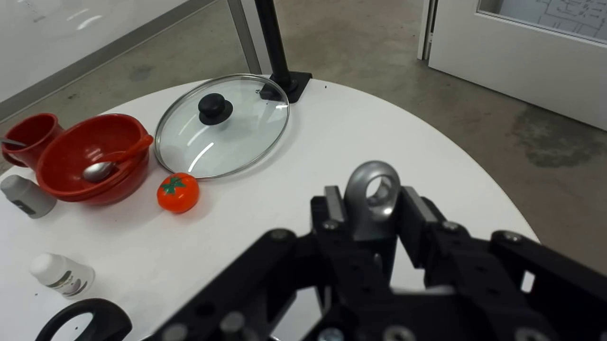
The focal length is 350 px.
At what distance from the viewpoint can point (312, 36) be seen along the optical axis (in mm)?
2397

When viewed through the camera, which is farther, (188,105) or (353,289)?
(188,105)

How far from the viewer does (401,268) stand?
0.42 m

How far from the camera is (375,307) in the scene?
0.271 ft

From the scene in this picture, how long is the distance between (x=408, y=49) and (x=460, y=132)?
766 millimetres

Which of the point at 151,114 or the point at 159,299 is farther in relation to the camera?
the point at 151,114

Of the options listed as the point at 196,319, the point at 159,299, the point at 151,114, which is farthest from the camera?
the point at 151,114

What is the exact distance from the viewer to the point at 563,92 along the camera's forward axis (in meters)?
1.50

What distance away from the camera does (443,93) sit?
1.78 m

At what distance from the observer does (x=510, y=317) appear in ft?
0.26

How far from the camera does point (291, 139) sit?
59.6cm

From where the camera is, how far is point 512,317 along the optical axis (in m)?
0.08

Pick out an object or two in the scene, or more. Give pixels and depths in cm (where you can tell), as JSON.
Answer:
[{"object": "ring", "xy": [354, 203]}, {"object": "pot handle", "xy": [107, 315], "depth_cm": 32.3}]

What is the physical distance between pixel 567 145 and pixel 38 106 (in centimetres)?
299.7

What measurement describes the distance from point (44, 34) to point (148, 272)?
94.67 inches

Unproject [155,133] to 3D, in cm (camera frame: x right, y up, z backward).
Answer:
(-27.1, 6.8, -64.3)

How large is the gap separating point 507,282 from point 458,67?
199.4 centimetres

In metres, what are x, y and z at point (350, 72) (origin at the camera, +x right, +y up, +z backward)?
(0.278, 0.580, -2.052)
